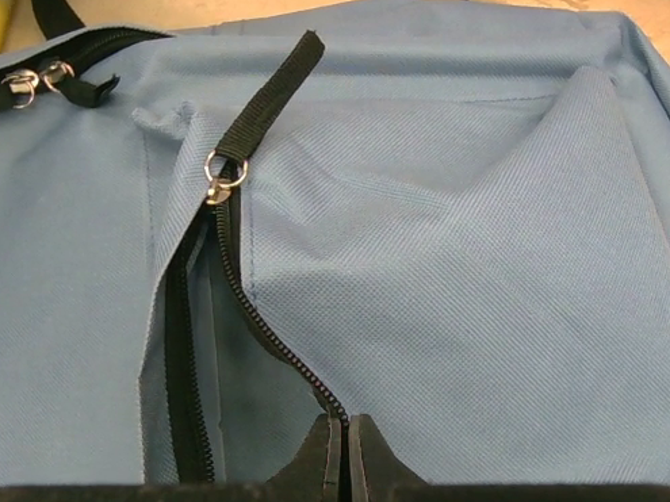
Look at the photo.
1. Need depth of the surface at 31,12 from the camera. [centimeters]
32.5 cm
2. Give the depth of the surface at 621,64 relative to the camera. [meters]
0.252 m
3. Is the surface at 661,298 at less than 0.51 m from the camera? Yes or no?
yes
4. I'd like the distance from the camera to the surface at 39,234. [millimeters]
234 mm
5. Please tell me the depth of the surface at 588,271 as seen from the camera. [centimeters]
20.6 cm
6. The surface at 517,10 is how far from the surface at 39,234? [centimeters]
22.4 cm
